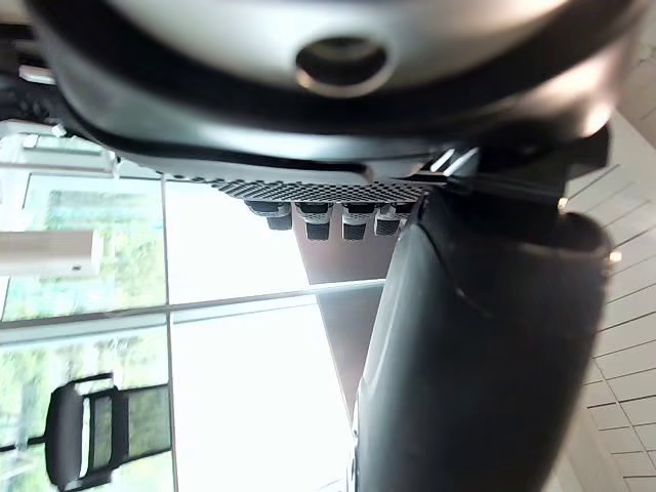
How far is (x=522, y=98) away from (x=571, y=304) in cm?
3.2

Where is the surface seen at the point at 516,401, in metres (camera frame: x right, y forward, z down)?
(0.029, 0.051, 0.023)

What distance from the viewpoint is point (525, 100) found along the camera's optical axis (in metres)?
0.042

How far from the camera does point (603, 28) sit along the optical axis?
0.035 metres

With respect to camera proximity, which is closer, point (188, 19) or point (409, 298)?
point (188, 19)

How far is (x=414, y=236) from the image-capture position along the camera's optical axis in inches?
2.48

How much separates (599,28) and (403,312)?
0.049 meters

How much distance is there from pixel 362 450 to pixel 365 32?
78mm

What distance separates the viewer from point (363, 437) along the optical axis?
0.227ft

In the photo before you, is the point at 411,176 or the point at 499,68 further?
the point at 411,176

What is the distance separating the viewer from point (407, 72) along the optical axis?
43 millimetres

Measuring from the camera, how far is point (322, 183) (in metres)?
0.065

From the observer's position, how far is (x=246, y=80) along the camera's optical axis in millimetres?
44

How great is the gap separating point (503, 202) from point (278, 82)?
1.70 inches

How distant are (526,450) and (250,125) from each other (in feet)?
0.229

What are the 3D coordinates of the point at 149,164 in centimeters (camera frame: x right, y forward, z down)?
(-3.5, 5.5, -1.8)

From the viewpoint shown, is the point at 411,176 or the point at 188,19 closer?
the point at 188,19

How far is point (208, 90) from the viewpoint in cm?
4.4

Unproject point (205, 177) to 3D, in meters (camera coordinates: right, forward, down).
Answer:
(-0.030, 0.067, -0.018)

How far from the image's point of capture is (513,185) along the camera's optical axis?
5.4 cm
